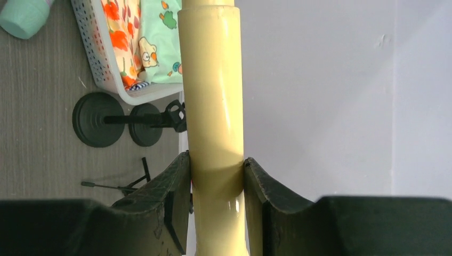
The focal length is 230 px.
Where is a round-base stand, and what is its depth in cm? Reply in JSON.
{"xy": [98, 106], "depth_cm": 45.0}
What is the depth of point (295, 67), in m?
0.640
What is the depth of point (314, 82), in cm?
62.1
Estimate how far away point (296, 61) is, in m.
0.639
